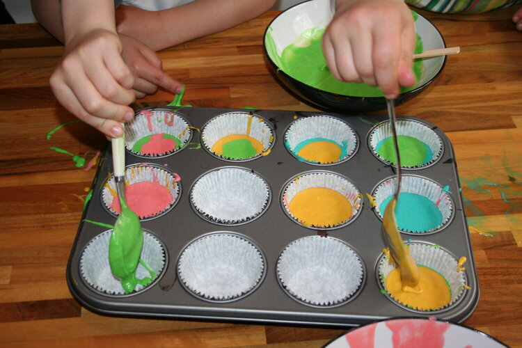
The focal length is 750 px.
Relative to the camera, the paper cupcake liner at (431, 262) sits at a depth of 0.631 meters.
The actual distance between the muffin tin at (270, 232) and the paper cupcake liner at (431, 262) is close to 0.139 meters.
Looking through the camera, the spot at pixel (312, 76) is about 0.764 meters away.
